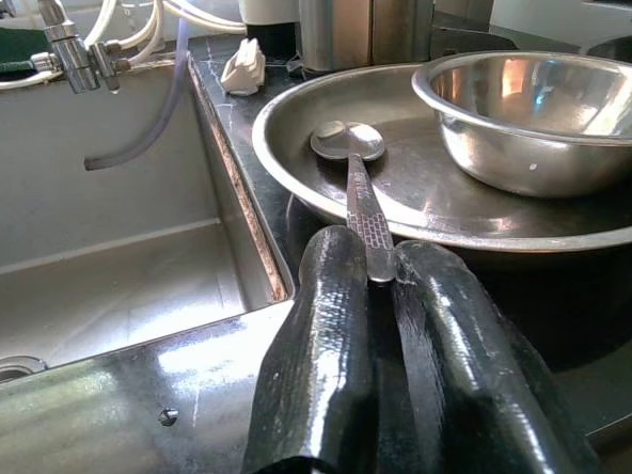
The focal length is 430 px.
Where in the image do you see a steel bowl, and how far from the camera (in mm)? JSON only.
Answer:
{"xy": [539, 117], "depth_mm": 215}

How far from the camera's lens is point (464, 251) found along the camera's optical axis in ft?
0.42

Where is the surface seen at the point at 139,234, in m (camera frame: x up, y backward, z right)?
(0.004, -0.591, -0.245)

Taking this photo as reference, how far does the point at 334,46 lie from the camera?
1.120ft

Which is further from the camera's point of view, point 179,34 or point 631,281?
point 179,34

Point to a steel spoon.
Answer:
(350, 154)

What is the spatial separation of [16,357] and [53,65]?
308 mm

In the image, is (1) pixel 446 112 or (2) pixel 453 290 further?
(1) pixel 446 112

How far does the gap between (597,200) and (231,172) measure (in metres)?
0.19

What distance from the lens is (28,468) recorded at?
0.383 ft

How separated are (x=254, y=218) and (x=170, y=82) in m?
0.35

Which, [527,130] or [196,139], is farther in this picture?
[196,139]

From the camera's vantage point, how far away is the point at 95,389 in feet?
0.44

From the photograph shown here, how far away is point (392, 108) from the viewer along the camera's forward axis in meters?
0.27

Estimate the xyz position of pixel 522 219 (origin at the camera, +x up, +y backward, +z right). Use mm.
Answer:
(8, -181, 88)

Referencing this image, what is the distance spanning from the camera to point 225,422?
0.401 ft

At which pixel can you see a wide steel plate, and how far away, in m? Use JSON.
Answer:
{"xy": [455, 202], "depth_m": 0.197}

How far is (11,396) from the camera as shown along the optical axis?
134mm

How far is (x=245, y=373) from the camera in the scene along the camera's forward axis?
5.31 inches
